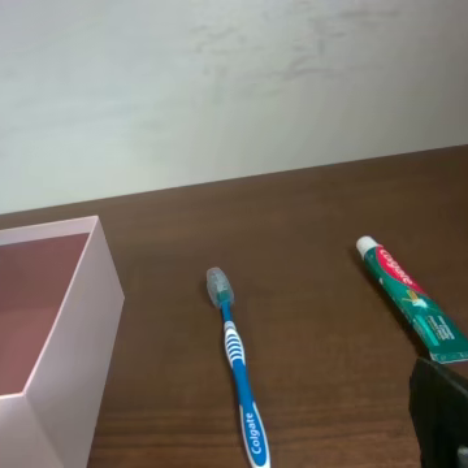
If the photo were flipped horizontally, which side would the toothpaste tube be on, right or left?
Left.
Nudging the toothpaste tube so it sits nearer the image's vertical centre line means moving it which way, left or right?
Left.
